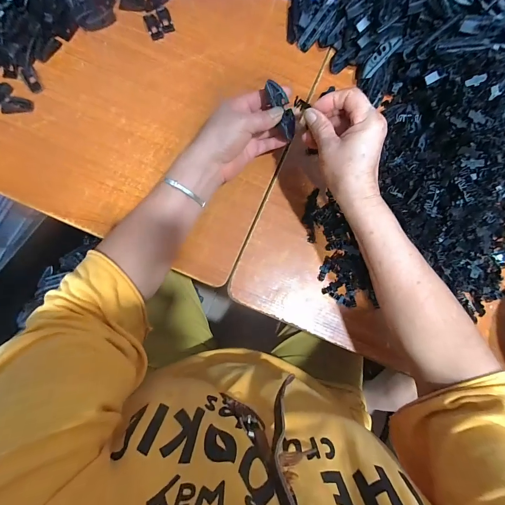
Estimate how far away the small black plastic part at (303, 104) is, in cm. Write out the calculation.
Endpoints: (295, 99), (310, 107)
Actual size: about 2.1 cm
Size in the image = sqrt((310 - 295)^2 + (107 - 99)^2) = 17 px
Focal length: about 290 px
Depth = focal length * actual size / size in the image = 290 * 2.1 / 17 = 35.8 cm
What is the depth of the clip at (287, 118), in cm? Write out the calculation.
Endpoints: (266, 81), (293, 136)
Actual size: about 7.8 cm
Size in the image = sqrt((293 - 266)^2 + (136 - 81)^2) = 61 px
Depth = focal length * actual size / size in the image = 290 * 7.8 / 61 = 37.1 cm
